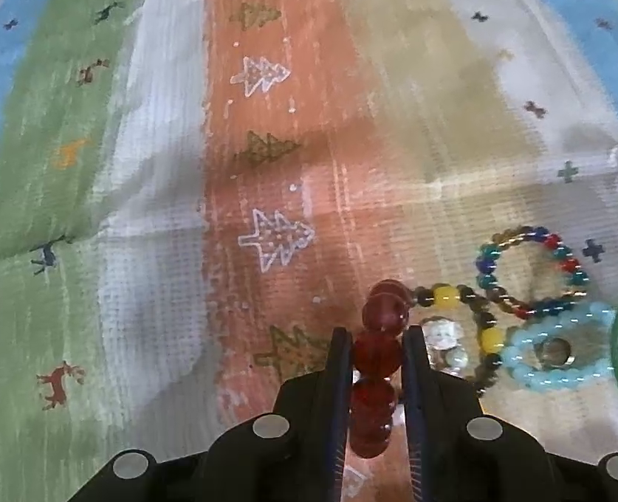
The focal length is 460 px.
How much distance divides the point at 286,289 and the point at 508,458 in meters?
0.188

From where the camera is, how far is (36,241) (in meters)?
0.258

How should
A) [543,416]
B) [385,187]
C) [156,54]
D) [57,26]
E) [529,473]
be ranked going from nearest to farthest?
[529,473] < [543,416] < [385,187] < [156,54] < [57,26]

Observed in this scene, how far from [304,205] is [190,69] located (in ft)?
0.490

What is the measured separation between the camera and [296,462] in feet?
0.238

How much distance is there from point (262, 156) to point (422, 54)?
0.148m

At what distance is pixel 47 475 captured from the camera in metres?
0.201

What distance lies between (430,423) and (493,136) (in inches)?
9.74

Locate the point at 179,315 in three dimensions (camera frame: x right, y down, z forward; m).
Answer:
(-0.071, 0.035, 0.238)

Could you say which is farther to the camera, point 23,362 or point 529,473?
point 23,362

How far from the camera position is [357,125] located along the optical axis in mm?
288

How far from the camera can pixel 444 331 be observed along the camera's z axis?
0.757 ft

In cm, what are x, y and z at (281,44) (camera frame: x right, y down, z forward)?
(-2.4, -15.6, 32.1)

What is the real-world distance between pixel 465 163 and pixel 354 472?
0.193 meters

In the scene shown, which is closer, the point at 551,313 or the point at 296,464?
the point at 296,464

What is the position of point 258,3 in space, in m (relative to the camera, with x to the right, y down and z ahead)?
(-0.049, -0.207, 0.342)

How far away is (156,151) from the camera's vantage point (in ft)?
0.932

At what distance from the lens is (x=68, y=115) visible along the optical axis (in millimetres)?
303

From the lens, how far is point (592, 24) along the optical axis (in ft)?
1.094

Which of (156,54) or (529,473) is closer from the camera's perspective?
(529,473)

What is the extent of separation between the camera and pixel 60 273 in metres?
0.247

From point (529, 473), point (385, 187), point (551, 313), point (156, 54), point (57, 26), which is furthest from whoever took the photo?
point (57, 26)

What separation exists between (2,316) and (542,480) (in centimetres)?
29.5
